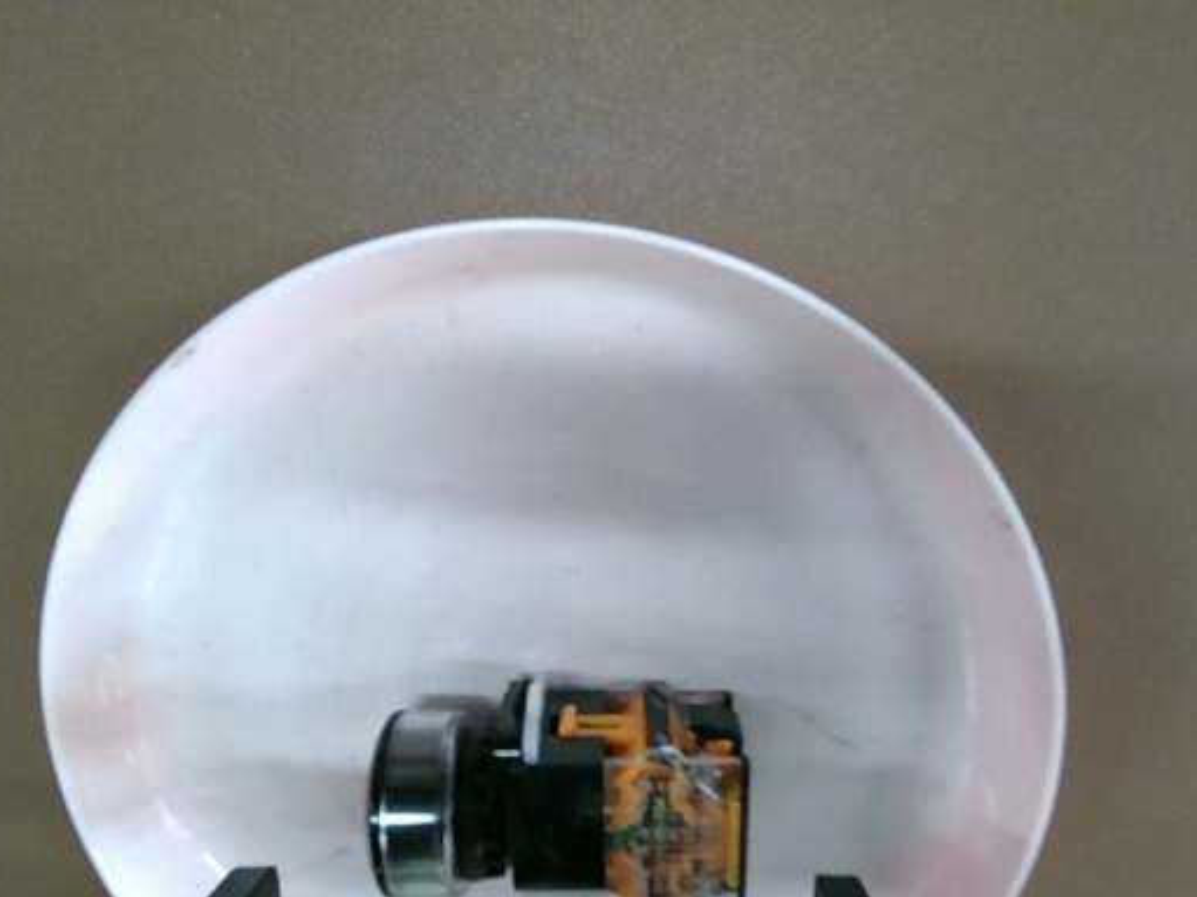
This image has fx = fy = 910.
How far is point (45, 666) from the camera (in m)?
0.163
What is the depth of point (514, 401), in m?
0.160
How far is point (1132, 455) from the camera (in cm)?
16.2
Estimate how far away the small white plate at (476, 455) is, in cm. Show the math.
True span: about 18.1 cm
Edge pixels: (43, 672), (1062, 672)
Span in the image = 1062 - 43 = 1019 px
Distance from the camera = focal length * true span / span in the image = 910 * 18.1 / 1019 = 16.2 cm
